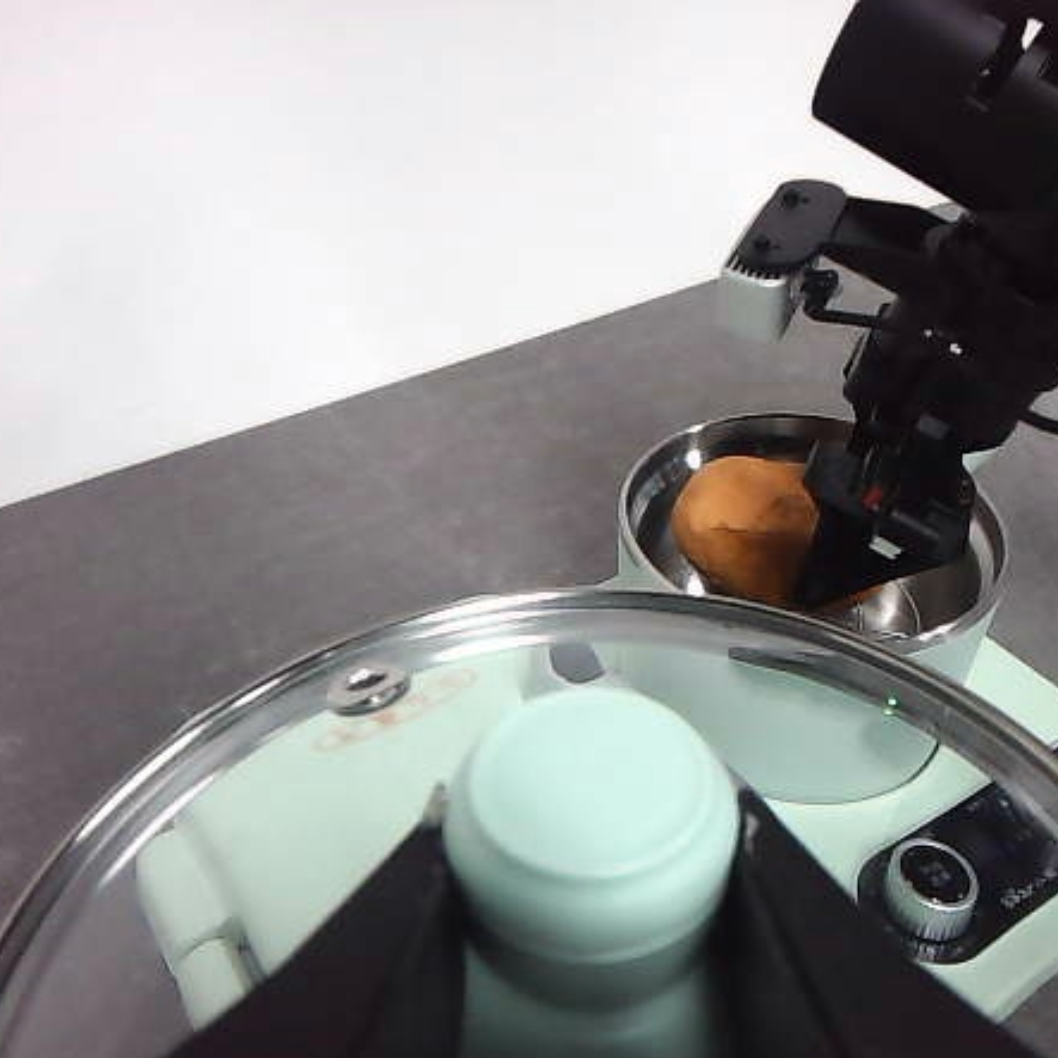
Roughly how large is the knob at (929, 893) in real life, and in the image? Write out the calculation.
Physical size ≈ 3.6 cm
Opposite edges: (920, 936), (941, 843)
Size in the image = √((941 - 920)² + (936 - 843)²) = 95 px
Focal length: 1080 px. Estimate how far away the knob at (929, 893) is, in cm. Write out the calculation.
Depth = focal length × physical size / size in the image = 1080 × 3.6 / 95 = 40.9 cm
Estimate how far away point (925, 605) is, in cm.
47.7
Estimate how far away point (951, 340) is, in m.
0.369
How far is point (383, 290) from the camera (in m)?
0.749
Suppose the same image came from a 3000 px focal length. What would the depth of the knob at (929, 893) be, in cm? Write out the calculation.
Depth = focal length × physical size / size in the image = 3000 × 3.6 / 95 = 113.7 cm
